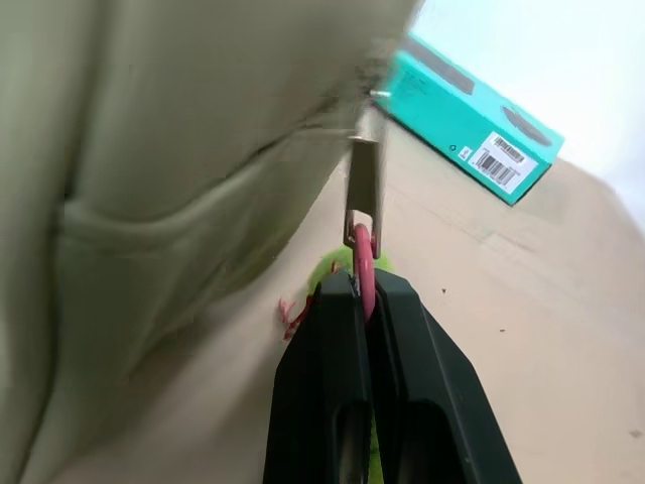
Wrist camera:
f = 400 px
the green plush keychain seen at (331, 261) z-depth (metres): 0.184
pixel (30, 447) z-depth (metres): 0.077
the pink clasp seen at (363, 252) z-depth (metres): 0.082
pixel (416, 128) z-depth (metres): 0.374
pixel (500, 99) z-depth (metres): 0.447
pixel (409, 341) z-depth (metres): 0.068
